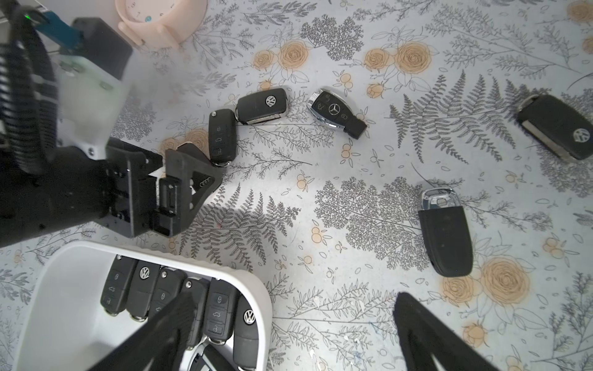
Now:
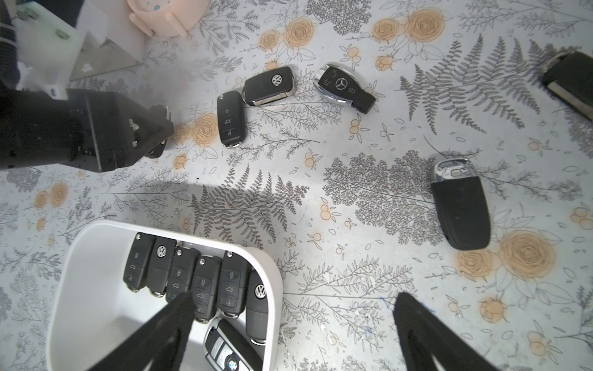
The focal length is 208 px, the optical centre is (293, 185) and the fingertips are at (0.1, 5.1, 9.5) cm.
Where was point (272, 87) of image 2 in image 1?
[266, 108]
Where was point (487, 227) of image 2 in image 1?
[470, 254]
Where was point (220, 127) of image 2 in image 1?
[211, 145]
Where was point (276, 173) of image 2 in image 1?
[268, 194]
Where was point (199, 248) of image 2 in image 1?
[185, 270]
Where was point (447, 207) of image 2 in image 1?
[433, 234]
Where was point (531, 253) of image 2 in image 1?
[508, 280]
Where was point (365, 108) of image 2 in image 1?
[357, 134]
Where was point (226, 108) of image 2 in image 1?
[218, 126]
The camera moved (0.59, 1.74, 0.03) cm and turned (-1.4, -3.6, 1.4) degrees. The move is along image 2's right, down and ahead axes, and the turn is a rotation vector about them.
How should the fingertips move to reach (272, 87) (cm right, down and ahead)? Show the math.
Match in image 1: (266, 108)
Lens distortion: small, but non-square pixels can throw off triangulation
Depth ≈ 25.3 cm
Right of the camera ≈ -2.5 cm
Down from the camera ≈ -11.1 cm
From the fingertips = (right, down, depth) − fingertips = (-2.5, -11.1, 25.3) − (0.1, 5.1, 9.5) = (-2.6, -16.2, 15.8) cm
Between the fingers? no
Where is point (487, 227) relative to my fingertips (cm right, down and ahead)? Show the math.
Match in image 1: (470, 254)
Lens distortion: small, but non-square pixels can throw off triangulation
Depth ≈ 18.4 cm
Right of the camera ≈ 17.2 cm
Down from the camera ≈ 3.5 cm
From the fingertips = (right, down, depth) − fingertips = (17.2, 3.5, 18.4) − (0.1, 5.1, 9.5) = (17.1, -1.6, 8.9) cm
Between the fingers? no
